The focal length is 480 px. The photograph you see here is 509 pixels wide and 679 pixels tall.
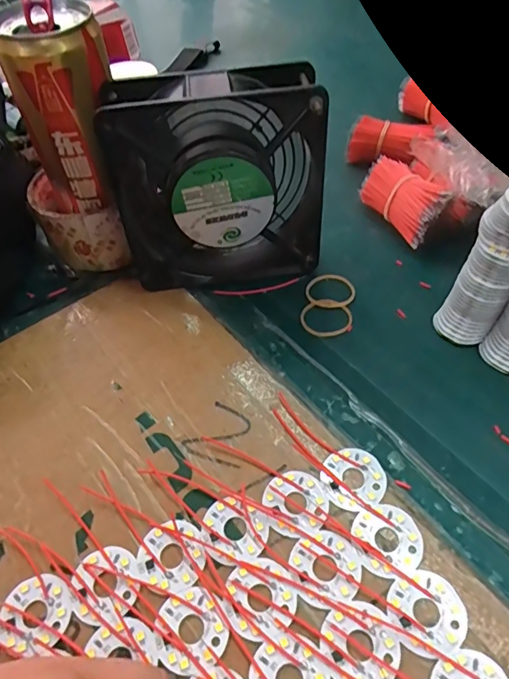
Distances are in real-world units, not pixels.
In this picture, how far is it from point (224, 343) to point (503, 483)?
165 millimetres

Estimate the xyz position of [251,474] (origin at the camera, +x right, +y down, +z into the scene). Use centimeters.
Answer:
(-0.2, 6.7, 24.0)

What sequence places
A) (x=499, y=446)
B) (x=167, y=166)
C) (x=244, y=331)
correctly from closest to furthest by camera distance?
(x=499, y=446) → (x=167, y=166) → (x=244, y=331)

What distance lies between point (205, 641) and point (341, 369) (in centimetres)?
15.2

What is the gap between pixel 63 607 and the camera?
0.21 meters

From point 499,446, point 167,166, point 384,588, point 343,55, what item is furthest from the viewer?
point 343,55

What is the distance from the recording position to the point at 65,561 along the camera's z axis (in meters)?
0.22

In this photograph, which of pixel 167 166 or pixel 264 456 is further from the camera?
pixel 167 166

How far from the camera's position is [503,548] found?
0.705 feet

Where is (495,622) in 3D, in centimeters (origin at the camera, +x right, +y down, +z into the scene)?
(9.8, 11.4, 19.5)

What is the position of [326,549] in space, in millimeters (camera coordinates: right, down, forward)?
(32, 94, 215)

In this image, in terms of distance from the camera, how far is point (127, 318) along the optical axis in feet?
1.00

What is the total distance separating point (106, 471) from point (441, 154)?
29.9cm

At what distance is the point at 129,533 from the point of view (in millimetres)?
225

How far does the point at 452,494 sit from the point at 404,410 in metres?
0.05

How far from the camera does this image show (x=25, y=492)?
0.24 metres

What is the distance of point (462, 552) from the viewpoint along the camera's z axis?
8.45 inches

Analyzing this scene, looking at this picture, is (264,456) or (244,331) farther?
(244,331)

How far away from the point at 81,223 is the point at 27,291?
6.6 cm

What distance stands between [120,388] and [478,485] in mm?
195

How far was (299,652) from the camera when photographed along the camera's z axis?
192 millimetres

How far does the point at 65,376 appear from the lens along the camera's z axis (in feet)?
0.93

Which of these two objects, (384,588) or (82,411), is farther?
(82,411)
